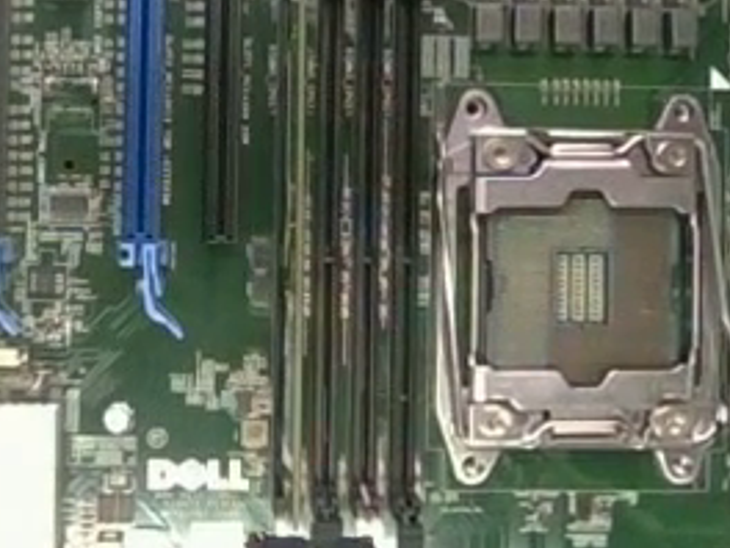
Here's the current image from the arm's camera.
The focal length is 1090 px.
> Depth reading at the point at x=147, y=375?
292 millimeters
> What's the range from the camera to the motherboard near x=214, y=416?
294 millimeters
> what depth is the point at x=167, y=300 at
291 millimeters
